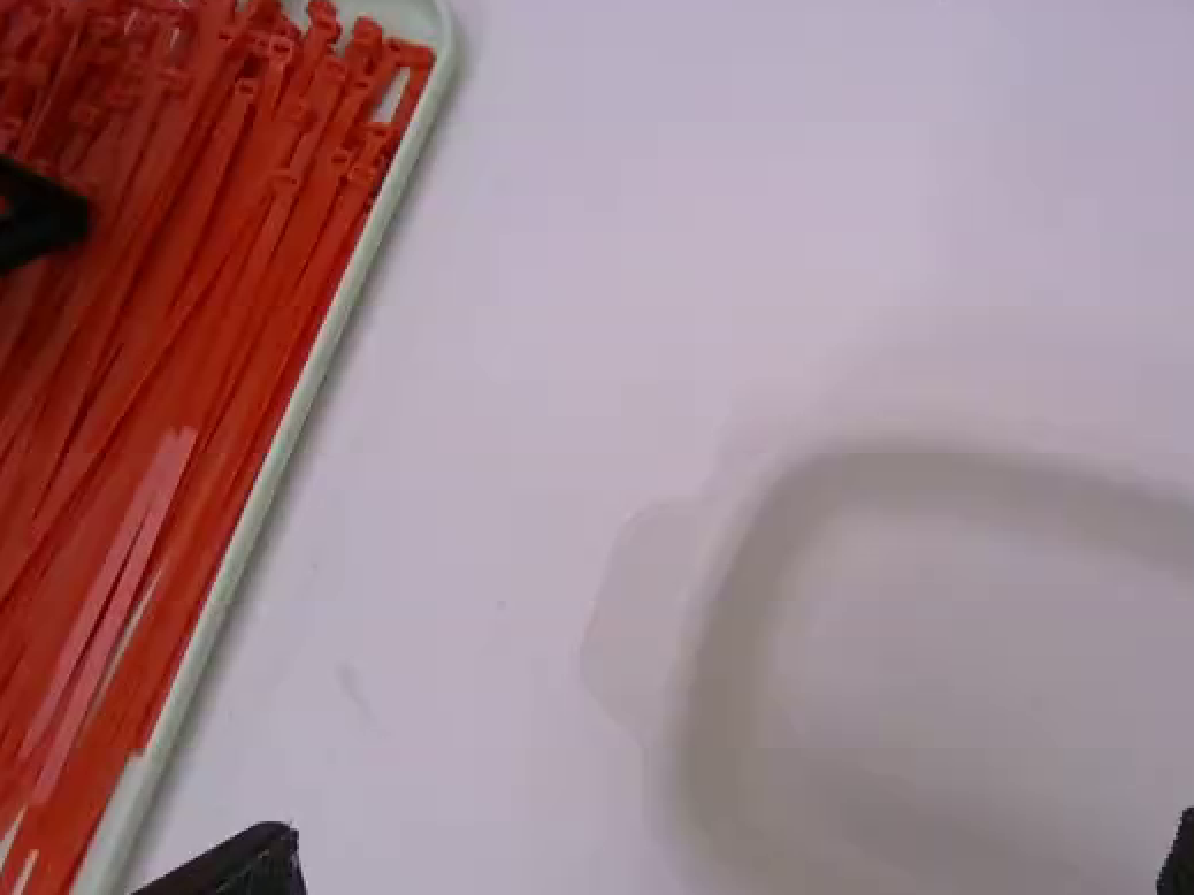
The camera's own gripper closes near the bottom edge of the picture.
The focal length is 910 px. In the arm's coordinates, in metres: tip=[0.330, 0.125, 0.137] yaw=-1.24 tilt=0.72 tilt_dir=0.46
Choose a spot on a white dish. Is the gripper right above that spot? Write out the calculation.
White dish: pixel (1031, 691)
Where the gripper would land: (811, 811)
Offset right in the image ≈ 0.064 m
Offset up in the image ≈ 0.033 m
Image right, in the arm's axes = (cos(yaw), sin(yaw)) = (cos(-1.24), sin(-1.24)) = (0.325, -0.946)
Image up, in the arm's axes = (-sin(yaw), cos(yaw)) = (0.946, 0.325)
Move = offset right × image right + offset up × image up = 0.064 × (0.325, -0.946) + 0.033 × (0.946, 0.325) = (0.052, -0.050) m
Target = tip + move = (0.330, 0.125) + (0.052, -0.050) = (0.382, 0.075) m
Length of the move = √(0.052² + (-0.050)²) = 0.072 m
Lined up (within 0.02 m)? 0.072 ≥ 0.02, so no
